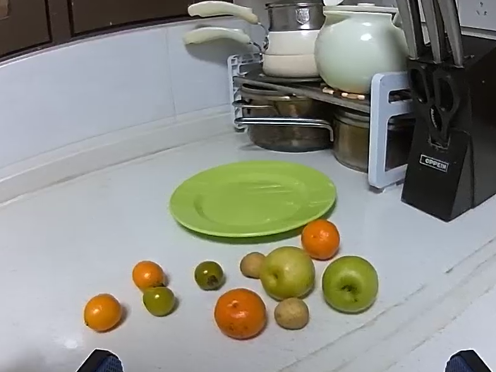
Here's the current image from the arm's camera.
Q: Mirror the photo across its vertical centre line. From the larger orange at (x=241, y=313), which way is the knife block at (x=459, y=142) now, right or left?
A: left
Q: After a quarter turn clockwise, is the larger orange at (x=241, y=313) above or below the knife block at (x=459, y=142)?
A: above
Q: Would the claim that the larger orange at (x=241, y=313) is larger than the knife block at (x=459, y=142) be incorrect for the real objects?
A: yes
